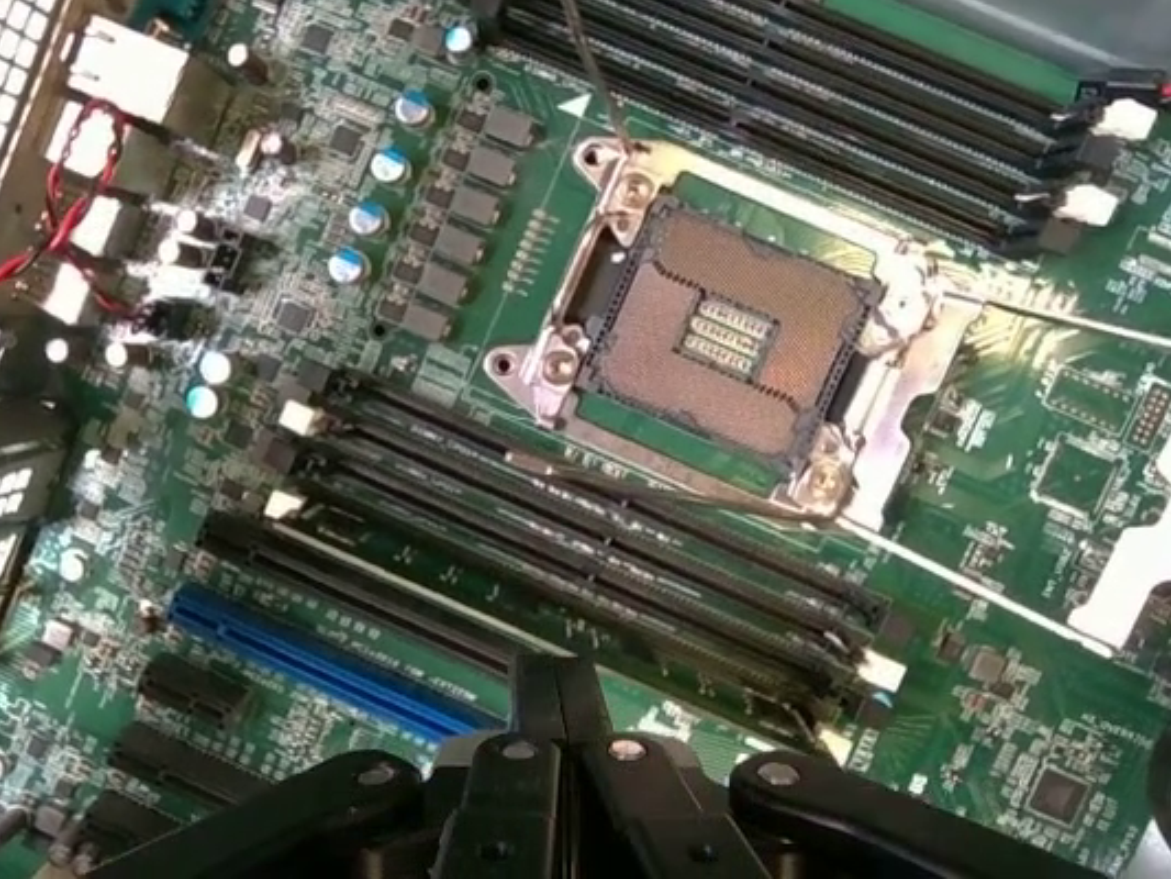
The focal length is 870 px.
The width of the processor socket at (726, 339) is 5.8 cm.
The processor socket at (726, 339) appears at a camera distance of 21.3 cm.
